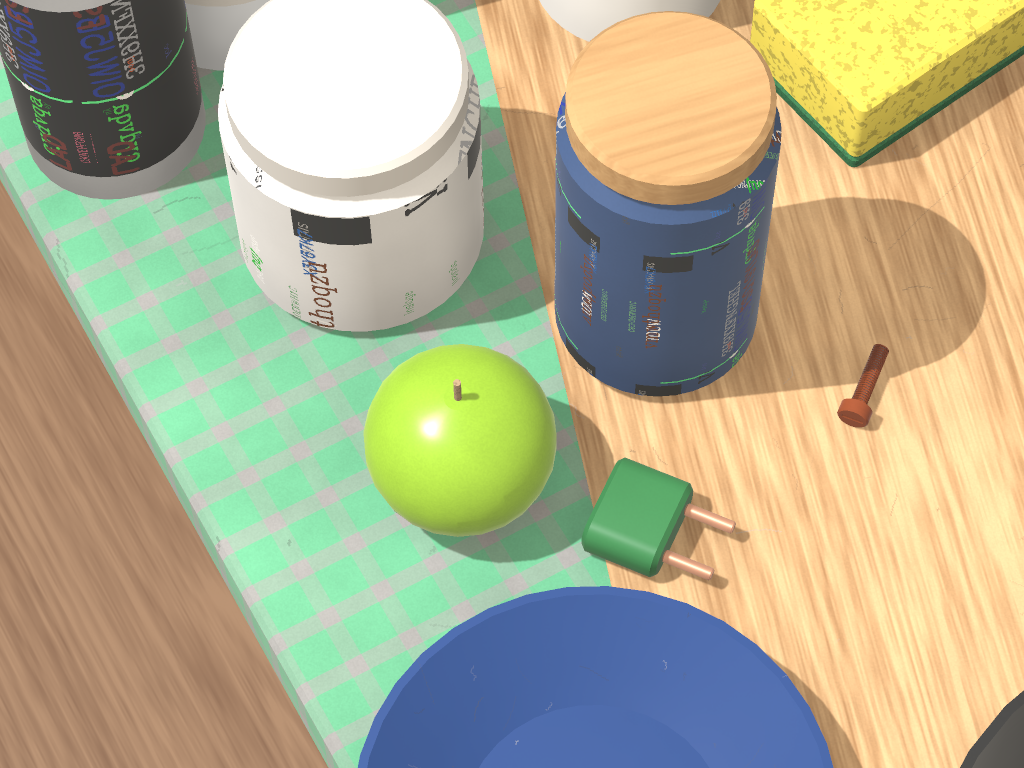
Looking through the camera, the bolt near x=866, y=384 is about 95.7 cm away.
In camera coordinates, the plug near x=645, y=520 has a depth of 92.3 cm.
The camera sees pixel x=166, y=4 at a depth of 93.6 cm.
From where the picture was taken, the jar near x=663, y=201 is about 85.4 cm away.
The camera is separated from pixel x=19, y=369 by 166.8 cm.
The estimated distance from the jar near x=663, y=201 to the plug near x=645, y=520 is 12.4 cm.
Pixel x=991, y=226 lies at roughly 99.7 cm from the camera.
